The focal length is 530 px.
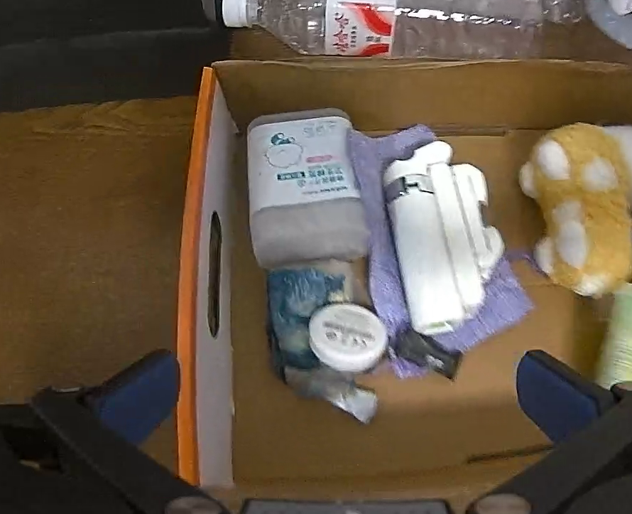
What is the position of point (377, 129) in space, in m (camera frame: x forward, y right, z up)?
(0.339, 0.040, 0.083)

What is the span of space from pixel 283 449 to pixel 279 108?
0.200 meters

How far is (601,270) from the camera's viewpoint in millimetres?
262

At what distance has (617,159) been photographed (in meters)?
0.273

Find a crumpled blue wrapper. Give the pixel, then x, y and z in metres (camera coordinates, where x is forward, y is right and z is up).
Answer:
(294, 302), at (0.288, -0.012, -0.025)

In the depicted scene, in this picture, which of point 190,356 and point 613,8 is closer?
point 190,356

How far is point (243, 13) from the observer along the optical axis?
1.134 ft

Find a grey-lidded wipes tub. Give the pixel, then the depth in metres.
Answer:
(304, 188), 0.285 metres

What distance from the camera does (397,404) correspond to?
0.926 ft

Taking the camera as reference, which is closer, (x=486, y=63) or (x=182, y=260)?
(x=182, y=260)

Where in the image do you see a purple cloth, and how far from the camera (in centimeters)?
[486,306], 29.0 centimeters

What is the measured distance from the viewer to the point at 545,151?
0.281 m

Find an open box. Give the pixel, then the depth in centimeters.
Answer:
(205,245), 26.1 centimeters

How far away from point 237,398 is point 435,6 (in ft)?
0.907

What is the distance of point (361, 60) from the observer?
0.290 m

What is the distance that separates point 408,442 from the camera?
0.275 m

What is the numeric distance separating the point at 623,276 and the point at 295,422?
7.92 inches

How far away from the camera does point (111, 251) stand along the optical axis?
1.064 ft

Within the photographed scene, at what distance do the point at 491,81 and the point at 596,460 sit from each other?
27.7 centimetres

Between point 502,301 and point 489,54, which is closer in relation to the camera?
point 502,301

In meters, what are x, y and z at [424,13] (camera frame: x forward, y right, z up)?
(0.322, 0.070, 0.161)

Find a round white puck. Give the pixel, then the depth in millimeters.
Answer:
(347, 336), 274 millimeters
